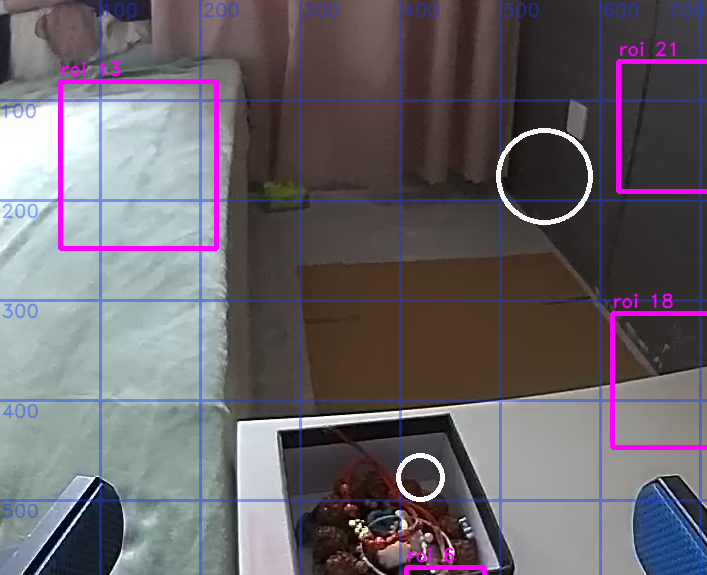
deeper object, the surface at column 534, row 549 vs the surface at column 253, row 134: The surface at column 253, row 134.
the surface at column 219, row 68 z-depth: 147 cm.
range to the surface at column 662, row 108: 107 cm.
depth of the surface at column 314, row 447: 35 cm.
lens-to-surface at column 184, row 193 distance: 80 cm.
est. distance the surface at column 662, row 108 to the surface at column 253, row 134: 111 cm.
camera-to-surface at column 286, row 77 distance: 161 cm.
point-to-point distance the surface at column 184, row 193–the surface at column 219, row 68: 80 cm.
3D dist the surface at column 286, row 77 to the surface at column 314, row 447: 143 cm.
